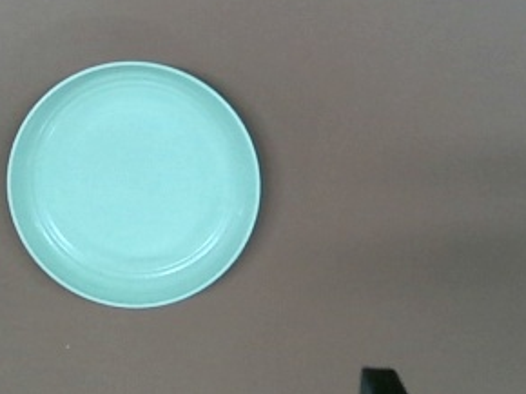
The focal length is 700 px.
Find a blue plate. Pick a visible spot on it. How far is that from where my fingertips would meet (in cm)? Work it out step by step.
Where the fingertips would meet: pixel (159, 383), depth: about 16.4 cm
Blue plate: pixel (135, 180), depth: about 57.0 cm
Forward = object depth - fingertip depth = 57.0 - 16.4 = 40.6 cm
Right of the fingertips: about -4.6 cm
Down from the fingertips: about -1.7 cm
Straight-line distance = sqrt(forward^2 + right^2 + down^2) = sqrt(40.6^2 + (-4.6)^2 + (-1.7)^2) = 40.9 cm
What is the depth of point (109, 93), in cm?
55.7
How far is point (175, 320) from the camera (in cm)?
59.5
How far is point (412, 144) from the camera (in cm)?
56.6
